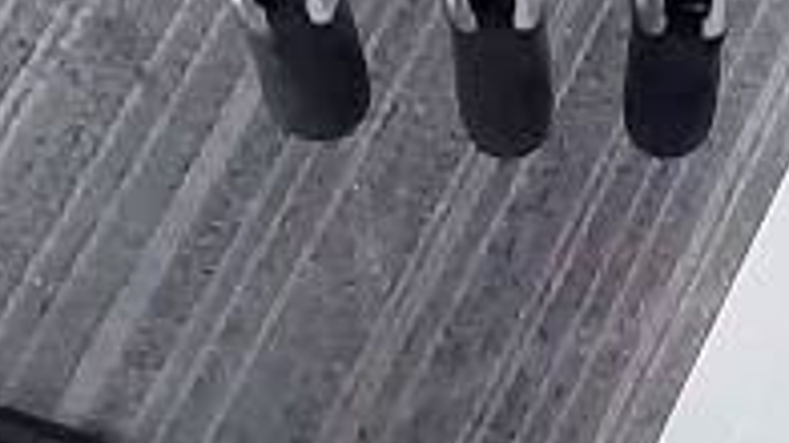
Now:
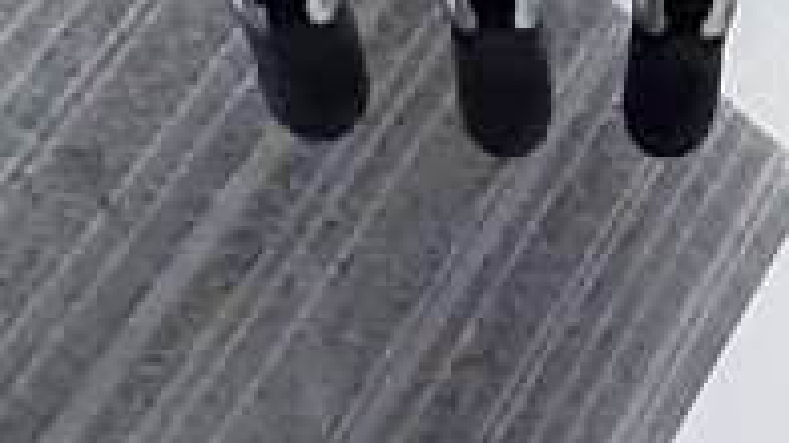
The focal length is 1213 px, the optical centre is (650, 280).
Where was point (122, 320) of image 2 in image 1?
[173, 193]
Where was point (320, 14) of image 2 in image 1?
on the gripper
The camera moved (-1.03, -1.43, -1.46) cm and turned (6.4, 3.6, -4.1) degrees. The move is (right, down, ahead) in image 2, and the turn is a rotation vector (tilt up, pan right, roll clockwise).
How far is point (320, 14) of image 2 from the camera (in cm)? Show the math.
Same point in image 1: it moves with the camera, so can't triangulate
Depth ≈ 16.6 cm
